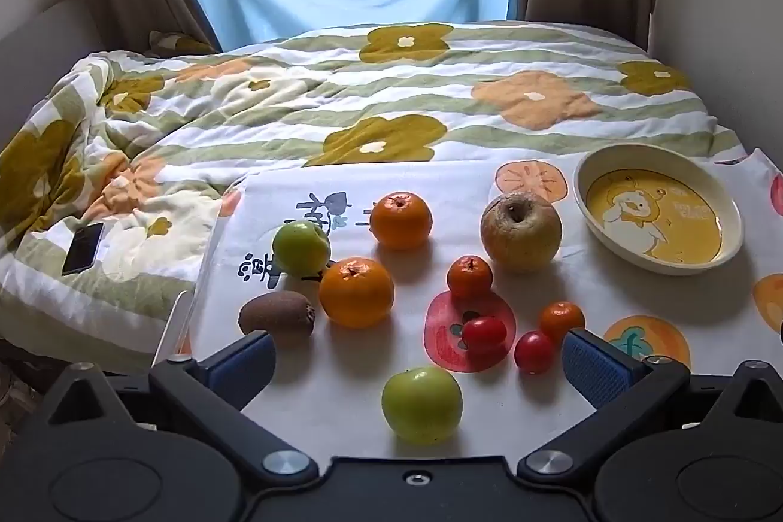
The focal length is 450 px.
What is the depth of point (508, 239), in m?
0.366
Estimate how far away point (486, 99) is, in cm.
98.6
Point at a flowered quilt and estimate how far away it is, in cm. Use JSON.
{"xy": [137, 145], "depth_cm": 96.1}
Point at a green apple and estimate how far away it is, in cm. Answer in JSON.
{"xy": [420, 399], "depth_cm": 27.3}
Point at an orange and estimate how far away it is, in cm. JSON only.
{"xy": [357, 291], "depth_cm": 34.3}
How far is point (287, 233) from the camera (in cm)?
38.7
